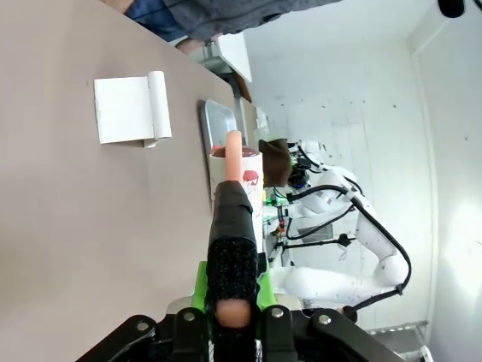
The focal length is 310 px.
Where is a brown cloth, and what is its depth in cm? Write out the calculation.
Pixel: (275, 156)
Opposite edges: (272, 140), (279, 186)
Size in pixels = √((279 - 272)² + (186 - 140)²) = 47 px
Physical size ≈ 15.1 cm
Distance from the camera = focal length × physical size / size in pixels = 310 × 15.1 / 47 = 99.6 cm
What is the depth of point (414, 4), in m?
2.19
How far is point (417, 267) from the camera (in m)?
3.15
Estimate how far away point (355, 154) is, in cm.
341.1
